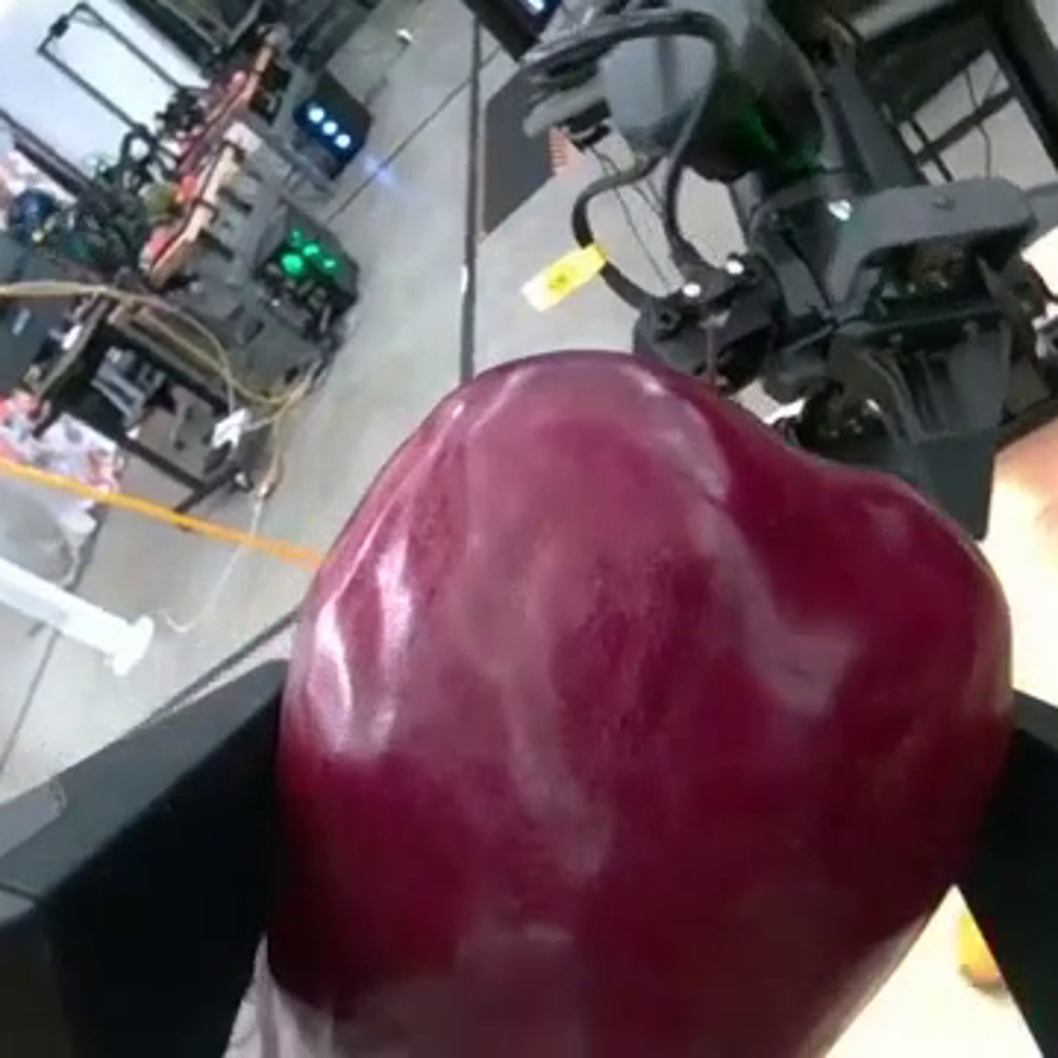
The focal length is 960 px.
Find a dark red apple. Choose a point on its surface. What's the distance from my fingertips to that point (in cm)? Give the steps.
Where the fingertips would meet: at (621, 704), depth ≈ 11.0 cm
Dark red apple: at (648, 706), depth ≈ 7.1 cm
Ahead = object depth − fingertip depth = 7.1 − 11.0 = -3.9 cm
Right of the fingertips ≈ -0.2 cm
Down from the fingertips ≈ -0.6 cm
Straight-line distance = √(ahead² + right² + down²) = √((-3.9)² + (-0.2)² + (-0.6)²) = 4.0 cm
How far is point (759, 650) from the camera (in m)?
0.072
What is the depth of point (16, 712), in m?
5.064
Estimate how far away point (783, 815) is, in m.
0.073
